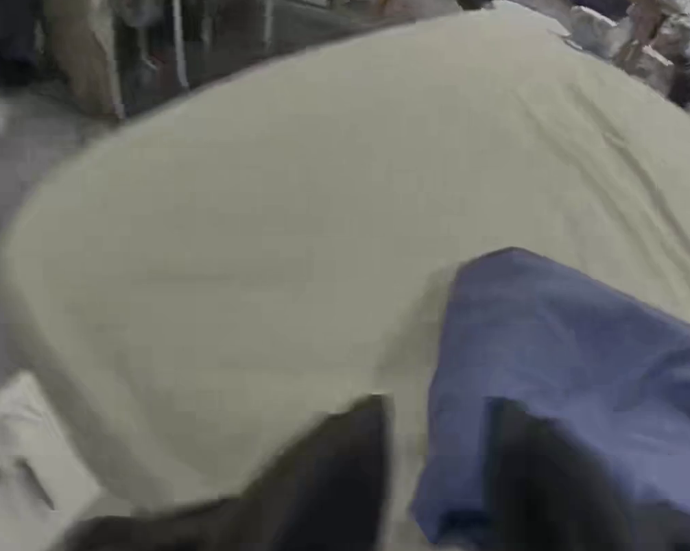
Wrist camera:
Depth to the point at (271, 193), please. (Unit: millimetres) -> Looks like 277 mm.
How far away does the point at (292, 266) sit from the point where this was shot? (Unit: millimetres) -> It's about 240 mm away.
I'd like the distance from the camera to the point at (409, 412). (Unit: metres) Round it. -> 0.19 m, roughly.
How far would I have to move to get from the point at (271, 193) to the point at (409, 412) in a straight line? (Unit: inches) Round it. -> It comes to 7 in.
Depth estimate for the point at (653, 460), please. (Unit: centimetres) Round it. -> Roughly 11 cm.
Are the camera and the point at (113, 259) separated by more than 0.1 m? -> yes
